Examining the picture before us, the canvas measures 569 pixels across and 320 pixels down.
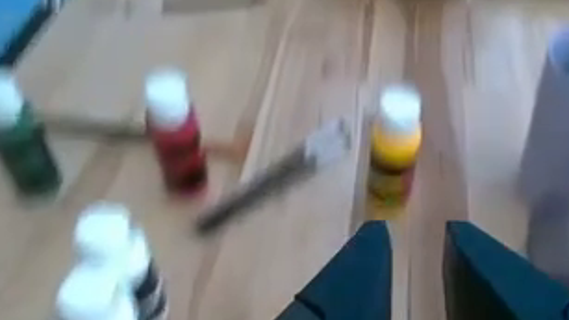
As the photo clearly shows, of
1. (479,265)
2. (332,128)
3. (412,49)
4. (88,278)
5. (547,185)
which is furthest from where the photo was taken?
(412,49)

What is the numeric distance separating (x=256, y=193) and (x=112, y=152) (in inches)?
4.83

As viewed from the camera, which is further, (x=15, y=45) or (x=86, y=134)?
(x=15, y=45)

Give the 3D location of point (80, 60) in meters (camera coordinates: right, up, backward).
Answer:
(-0.180, 0.090, -0.564)

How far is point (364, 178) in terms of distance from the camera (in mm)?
461

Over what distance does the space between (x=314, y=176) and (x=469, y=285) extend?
0.382 meters

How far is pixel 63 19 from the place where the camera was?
607 millimetres

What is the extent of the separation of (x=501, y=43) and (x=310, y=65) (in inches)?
7.47

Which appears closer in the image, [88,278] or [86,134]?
[88,278]

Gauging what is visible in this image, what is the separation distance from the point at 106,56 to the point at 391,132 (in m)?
0.306

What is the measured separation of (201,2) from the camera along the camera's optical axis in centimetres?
61.7

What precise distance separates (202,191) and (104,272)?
158 mm

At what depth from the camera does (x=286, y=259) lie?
417mm

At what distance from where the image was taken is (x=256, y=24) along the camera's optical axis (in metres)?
0.592

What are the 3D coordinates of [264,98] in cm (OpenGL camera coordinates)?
(-1.6, 5.3, -52.2)

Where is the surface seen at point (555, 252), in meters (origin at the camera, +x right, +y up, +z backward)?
(0.177, -0.061, -0.374)

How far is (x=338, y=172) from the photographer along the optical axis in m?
0.465

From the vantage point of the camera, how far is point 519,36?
568 mm

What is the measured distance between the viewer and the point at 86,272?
305 millimetres

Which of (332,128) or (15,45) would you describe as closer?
(332,128)

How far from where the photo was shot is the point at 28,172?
43.5 centimetres

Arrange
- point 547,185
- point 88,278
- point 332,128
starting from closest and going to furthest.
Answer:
point 88,278, point 547,185, point 332,128

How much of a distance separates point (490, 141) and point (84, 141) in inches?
12.84
